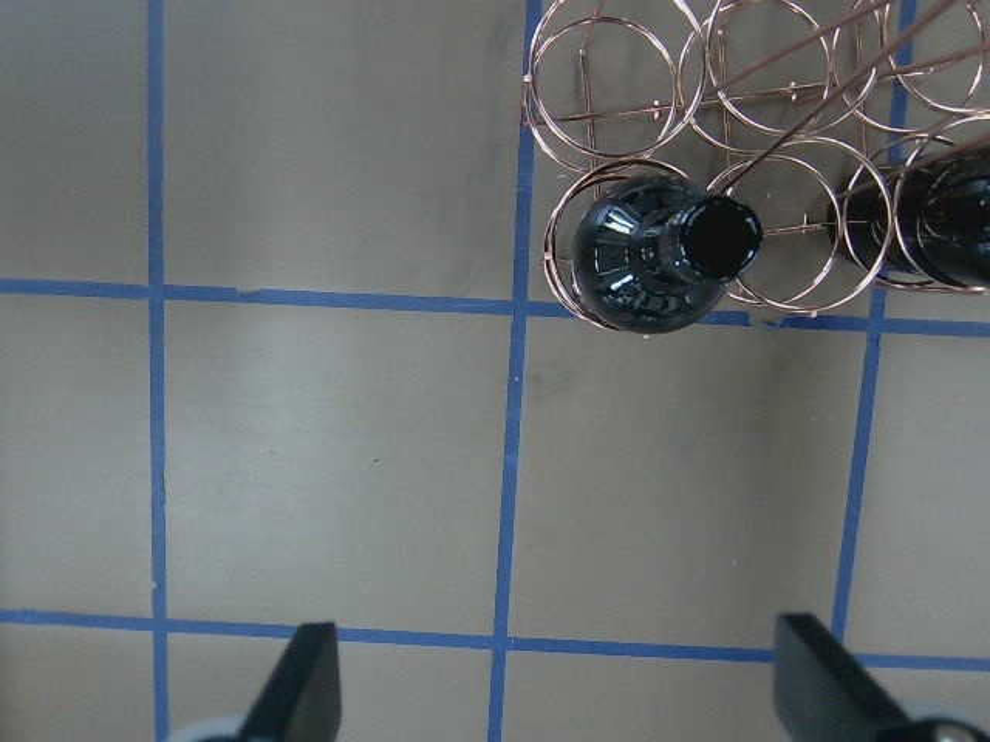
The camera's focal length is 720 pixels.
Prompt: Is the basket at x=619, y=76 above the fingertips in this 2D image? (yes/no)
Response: Yes.

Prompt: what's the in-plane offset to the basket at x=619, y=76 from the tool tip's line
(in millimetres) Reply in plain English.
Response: Before approaching the basket at x=619, y=76, the arm must first move 64 millimetres right and 218 millimetres up.

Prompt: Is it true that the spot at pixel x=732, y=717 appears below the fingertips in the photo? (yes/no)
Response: Yes.

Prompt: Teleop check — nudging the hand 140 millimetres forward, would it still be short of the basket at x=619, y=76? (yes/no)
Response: Yes.

